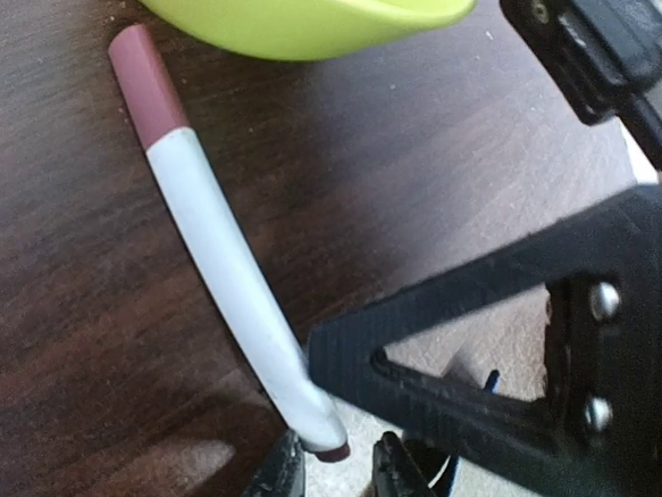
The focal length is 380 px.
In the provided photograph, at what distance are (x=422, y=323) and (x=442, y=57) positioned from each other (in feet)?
0.448

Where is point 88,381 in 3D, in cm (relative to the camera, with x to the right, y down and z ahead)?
(-5.4, 2.9, 7.0)

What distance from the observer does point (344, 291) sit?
4.40 inches

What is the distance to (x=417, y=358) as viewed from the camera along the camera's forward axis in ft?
0.412

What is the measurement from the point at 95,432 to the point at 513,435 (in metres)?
0.090

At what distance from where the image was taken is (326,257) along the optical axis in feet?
0.359

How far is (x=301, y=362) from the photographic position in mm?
88

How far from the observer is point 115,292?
76 millimetres

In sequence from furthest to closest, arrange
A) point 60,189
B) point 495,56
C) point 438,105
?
point 495,56 → point 438,105 → point 60,189

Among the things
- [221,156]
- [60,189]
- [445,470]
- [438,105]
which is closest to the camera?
[60,189]

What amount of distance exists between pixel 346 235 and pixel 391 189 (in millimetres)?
26

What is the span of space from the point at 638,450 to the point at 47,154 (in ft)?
0.437

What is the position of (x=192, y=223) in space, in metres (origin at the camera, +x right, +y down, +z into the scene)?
(-0.031, -0.006, 0.081)

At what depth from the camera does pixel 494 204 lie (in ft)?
0.540

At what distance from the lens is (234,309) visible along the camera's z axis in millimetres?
83

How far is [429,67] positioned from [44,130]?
0.145 meters

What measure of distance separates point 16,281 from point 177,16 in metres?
0.067

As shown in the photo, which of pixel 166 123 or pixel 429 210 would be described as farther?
pixel 429 210

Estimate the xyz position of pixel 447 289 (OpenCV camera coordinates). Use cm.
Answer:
(2.2, 0.8, 7.0)

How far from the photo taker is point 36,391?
2.46 inches

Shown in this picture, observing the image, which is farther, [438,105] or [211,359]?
[438,105]

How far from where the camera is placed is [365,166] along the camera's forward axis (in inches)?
4.79
